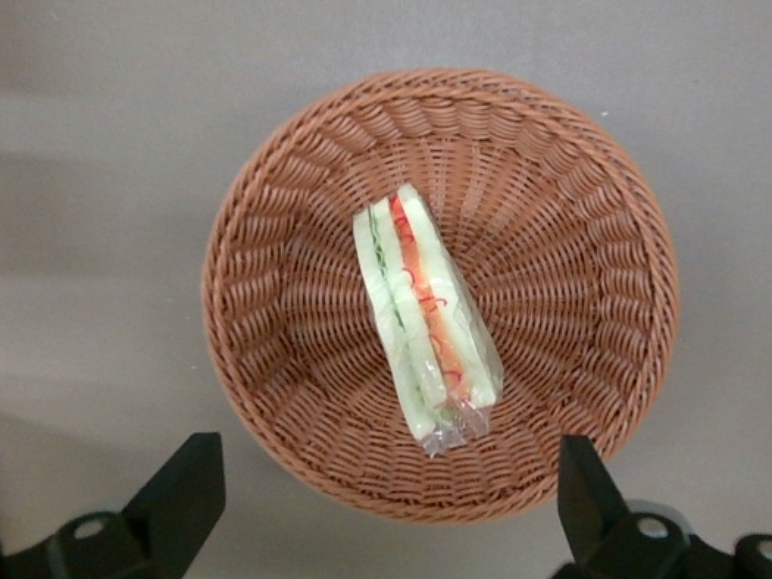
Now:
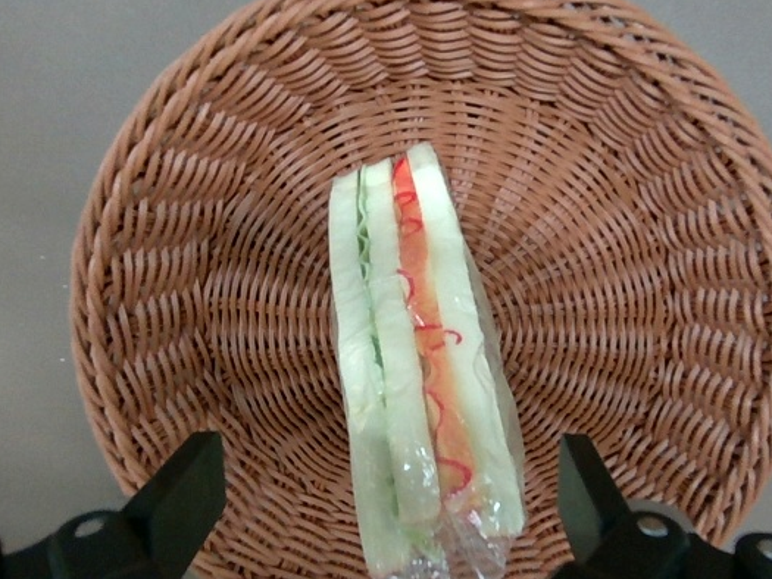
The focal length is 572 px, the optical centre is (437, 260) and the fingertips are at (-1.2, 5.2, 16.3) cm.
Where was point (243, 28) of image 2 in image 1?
[283, 137]
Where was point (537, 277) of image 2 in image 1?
[498, 256]
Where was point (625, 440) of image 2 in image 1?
[583, 356]
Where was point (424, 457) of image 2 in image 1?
[432, 369]
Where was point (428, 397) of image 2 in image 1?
[432, 339]
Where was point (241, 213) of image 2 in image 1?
[297, 248]
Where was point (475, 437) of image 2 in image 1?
[460, 355]
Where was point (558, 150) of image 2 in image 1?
[497, 170]
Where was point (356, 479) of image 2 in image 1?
[399, 392]
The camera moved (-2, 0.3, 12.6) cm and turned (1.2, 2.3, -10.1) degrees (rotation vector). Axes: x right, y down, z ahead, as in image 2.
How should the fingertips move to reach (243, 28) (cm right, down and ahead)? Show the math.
Same point in image 1: (283, 137)
Lens distortion: small
Without the rotation = (283, 137) rotated by (-1.2, -2.3, 10.1) degrees = (282, 121)
Parallax in y = 121 - 28 = 93 px
Pixels from centre = 121 - 260 = -139 px
Depth = (focal length * move down - pixels from centre * move ahead) / parallax = (572 * 0.3 - (-139) * 12.6) / 93 = (171.6 - (-1751.4)) / 93 = 1923 / 93 = 20.7 cm
Right of the camera = (x - centre x) * depth / focal length = (243 - 437) * 20.7 / 572 = -7.0 cm
Down from the camera = (y - centre y) * depth / focal length = (28 - 260) * 20.7 / 572 = -8.4 cm
From the fingertips = (right, down, depth) - fingertips = (-7.0, -8.4, 20.7) - (-1.2, 5.2, 16.3) = (-5.8, -13.6, 4.4) cm
Between the fingers? no
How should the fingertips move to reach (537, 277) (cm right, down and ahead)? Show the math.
Same point in image 1: (498, 256)
Lens distortion: small
Without the rotation = (498, 256) rotated by (-1.2, -2.3, 10.1) degrees = (474, 277)
Parallax in x = 474 - 537 = -63 px
Pixels from centre = 474 - 437 = 37 px
Depth = (focal length * move right - pixels from centre * move ahead) / parallax = (572 * (-2) - 37 * 12.6) / (-63) = (-1144 - 466.2) / (-63) = -1610.2 / (-63) = 25.6 cm
Right of the camera = (x - centre x) * depth / focal length = (537 - 437) * 25.6 / 572 = 4.5 cm
Down from the camera = (y - centre y) * depth / focal length = (277 - 260) * 25.6 / 572 = 0.8 cm
From the fingertips = (right, down, depth) - fingertips = (4.5, 0.8, 25.6) - (-1.2, 5.2, 16.3) = (5.7, -4.4, 9.3) cm
Between the fingers? no
